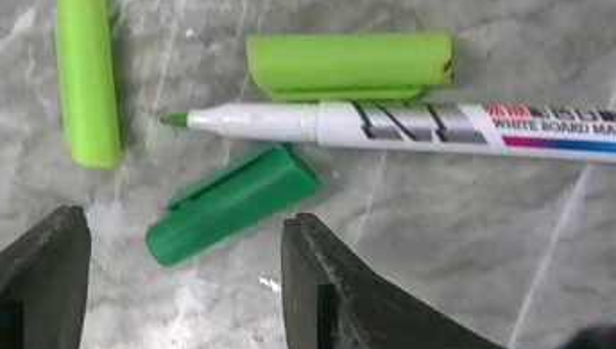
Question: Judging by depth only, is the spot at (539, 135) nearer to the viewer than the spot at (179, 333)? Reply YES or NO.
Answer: YES

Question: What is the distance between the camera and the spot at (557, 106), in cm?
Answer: 16.8 cm or so.

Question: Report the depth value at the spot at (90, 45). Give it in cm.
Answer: I'd estimate 17.0 cm.

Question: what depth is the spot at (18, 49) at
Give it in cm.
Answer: About 18.2 cm.

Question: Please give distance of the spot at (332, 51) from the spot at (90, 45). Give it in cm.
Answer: 5.4 cm

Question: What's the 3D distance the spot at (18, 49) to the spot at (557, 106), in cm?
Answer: Approximately 12.4 cm.

